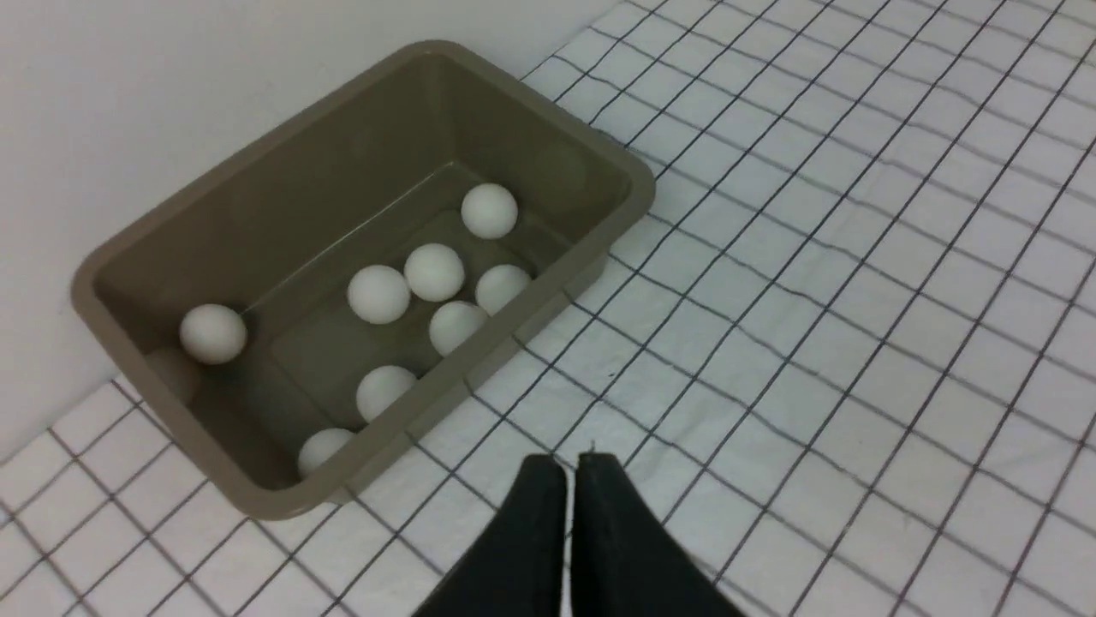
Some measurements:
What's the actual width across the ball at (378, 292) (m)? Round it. 0.04m.
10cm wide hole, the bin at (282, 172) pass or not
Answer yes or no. No.
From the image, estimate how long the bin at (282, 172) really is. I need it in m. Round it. 0.30m.
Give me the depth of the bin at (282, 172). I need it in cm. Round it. 50cm.
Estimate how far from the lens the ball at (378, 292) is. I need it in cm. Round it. 51cm.
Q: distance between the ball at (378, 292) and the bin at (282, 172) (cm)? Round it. 10cm.
